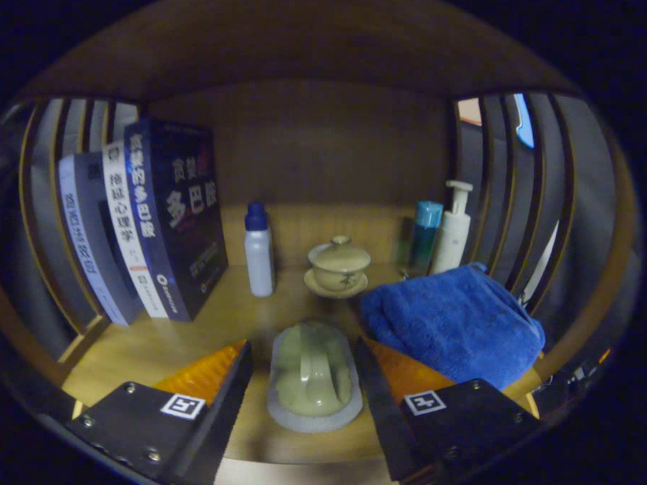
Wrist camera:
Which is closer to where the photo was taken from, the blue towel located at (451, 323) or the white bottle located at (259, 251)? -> blue towel
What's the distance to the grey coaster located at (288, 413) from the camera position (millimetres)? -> 122
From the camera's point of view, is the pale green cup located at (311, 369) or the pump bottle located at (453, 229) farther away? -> pump bottle
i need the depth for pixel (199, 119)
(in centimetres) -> 28.3
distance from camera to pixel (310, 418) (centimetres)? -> 11.9
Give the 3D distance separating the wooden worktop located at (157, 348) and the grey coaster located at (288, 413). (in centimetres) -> 17.4
